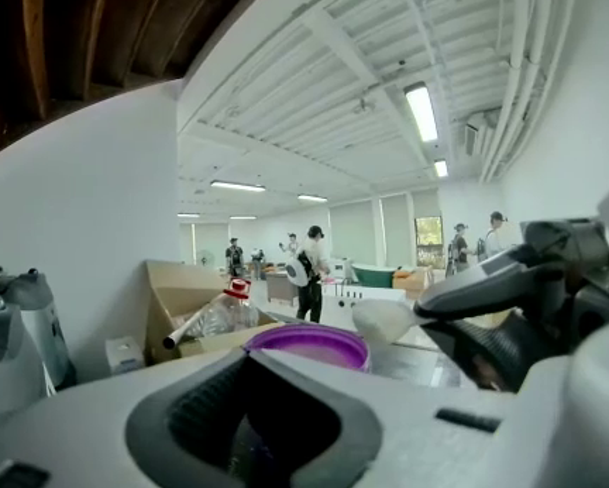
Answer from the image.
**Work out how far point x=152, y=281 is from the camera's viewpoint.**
approximately 0.97 meters

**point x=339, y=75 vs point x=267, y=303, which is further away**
point x=267, y=303

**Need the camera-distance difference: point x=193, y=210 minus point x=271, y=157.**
approximately 1.75 meters

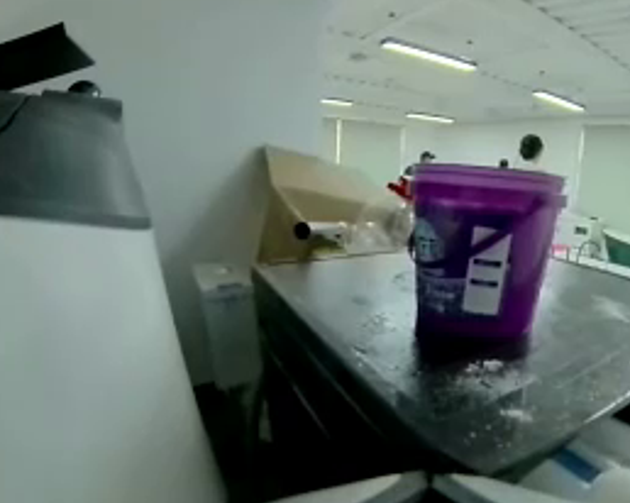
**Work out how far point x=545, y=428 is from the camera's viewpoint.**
approximately 0.18 meters

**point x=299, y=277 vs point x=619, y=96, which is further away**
point x=619, y=96

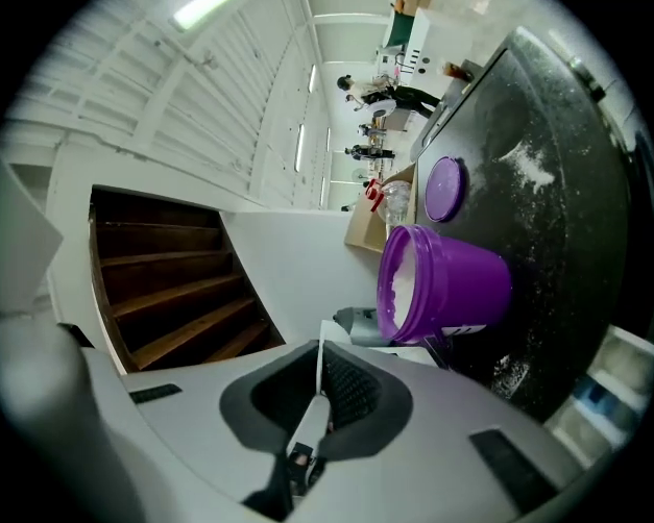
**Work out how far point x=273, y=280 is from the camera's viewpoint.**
approximately 1.53 meters

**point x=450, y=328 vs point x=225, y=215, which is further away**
point x=225, y=215

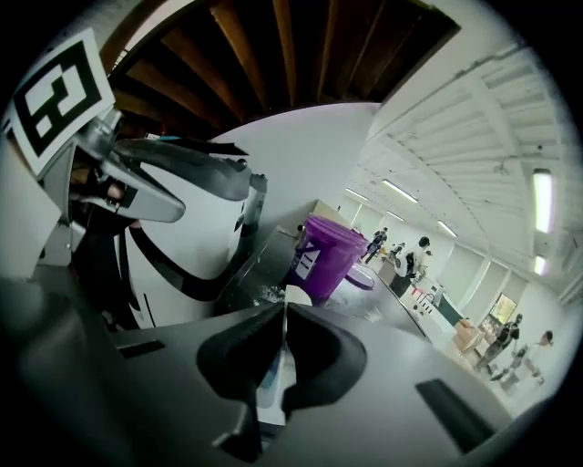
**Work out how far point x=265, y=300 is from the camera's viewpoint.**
approximately 0.24 meters

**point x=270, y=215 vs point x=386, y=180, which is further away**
point x=386, y=180

